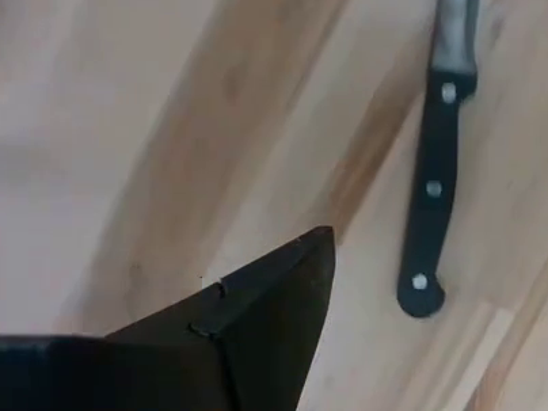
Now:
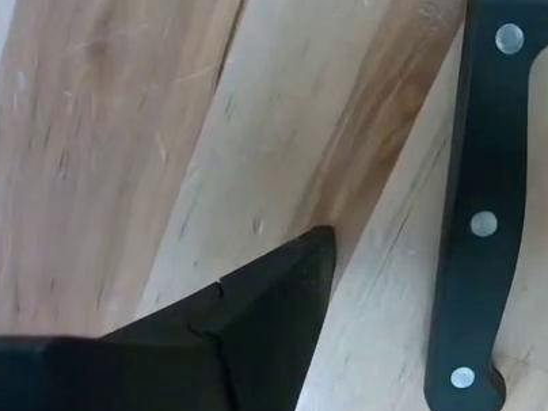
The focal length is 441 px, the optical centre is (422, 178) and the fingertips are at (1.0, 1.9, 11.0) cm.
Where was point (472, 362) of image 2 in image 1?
[426, 271]
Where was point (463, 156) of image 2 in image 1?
[422, 154]
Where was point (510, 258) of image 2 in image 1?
[447, 209]
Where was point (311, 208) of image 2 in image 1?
[329, 193]
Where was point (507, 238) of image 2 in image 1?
[446, 197]
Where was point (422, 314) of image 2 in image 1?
[395, 253]
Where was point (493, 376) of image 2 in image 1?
[438, 286]
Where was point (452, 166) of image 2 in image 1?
[416, 161]
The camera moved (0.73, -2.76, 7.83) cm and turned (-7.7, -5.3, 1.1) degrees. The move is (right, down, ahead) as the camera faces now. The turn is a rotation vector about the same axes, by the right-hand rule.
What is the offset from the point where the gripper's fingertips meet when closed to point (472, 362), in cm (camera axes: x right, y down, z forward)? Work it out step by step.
Match in image 1: (426, 271)
Lens distortion: small
Corrected for the turn = (426, 271) rotated by (7.7, 5.3, -1.1) degrees = (468, 210)
Shift in y = 210 - 362 = -152 px
Pixels from centre = 210 - 178 = 32 px
Depth = (focal length × move down - pixels from centre × move ahead) / shift = (441 × (-2.76) - 32 × 7.83) / (-152) = (-1217.16 - 250.56) / (-152) = -1467.72 / (-152) = 9.7 cm
Right of the camera = (x - centre x) × depth / focal length = (472 - 422) × 9.7 / 441 = 1.1 cm
Down from the camera = (y - centre y) × depth / focal length = (362 - 178) × 9.7 / 441 = 4.0 cm
From the fingertips = (right, down, depth) - fingertips = (1.1, 4.0, 9.7) - (1.0, 1.9, 11.0) = (0.1, 2.1, -1.3) cm
If I closed now, would that point be between the fingertips? maybe
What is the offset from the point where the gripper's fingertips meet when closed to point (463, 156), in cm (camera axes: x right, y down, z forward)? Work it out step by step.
Match in image 1: (422, 154)
Lens distortion: small
Corrected for the turn = (422, 154) rotated by (7.7, 5.3, -1.1) degrees = (462, 93)
Shift in y = 93 - 156 = -63 px
Pixels from centre = 93 - 178 = -85 px
Depth = (focal length × move down - pixels from centre × move ahead) / shift = (441 × (-2.76) - (-85) × 7.83) / (-63) = (-1217.16 - (-665.55)) / (-63) = -551.61 / (-63) = 8.8 cm
Right of the camera = (x - centre x) × depth / focal length = (463 - 422) × 8.8 / 441 = 0.8 cm
Down from the camera = (y - centre y) × depth / focal length = (156 - 178) × 8.8 / 441 = -0.4 cm
From the fingertips = (right, down, depth) - fingertips = (0.8, -0.4, 8.8) - (1.0, 1.9, 11.0) = (-0.2, -2.3, -2.2) cm
If I closed now, would that point be between the fingertips? no
